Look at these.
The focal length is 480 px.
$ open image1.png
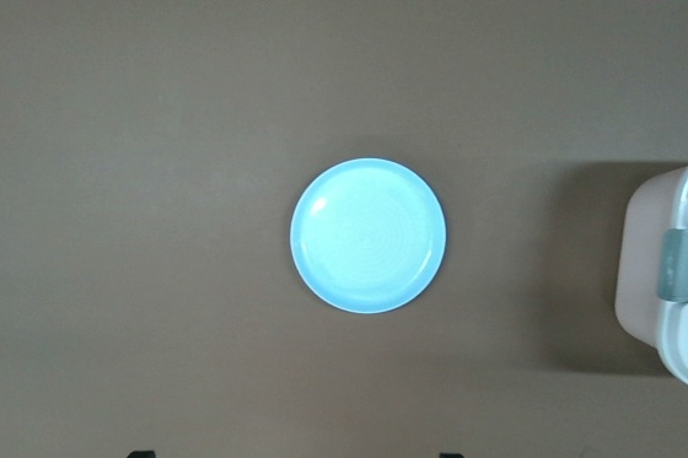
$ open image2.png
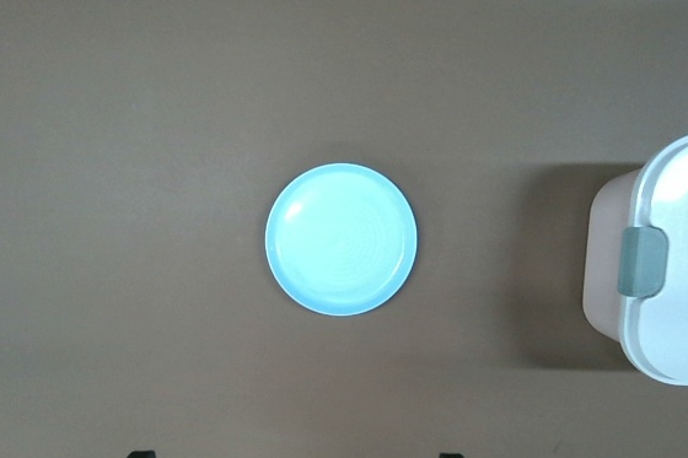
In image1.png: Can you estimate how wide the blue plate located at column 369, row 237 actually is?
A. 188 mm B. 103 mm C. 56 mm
A
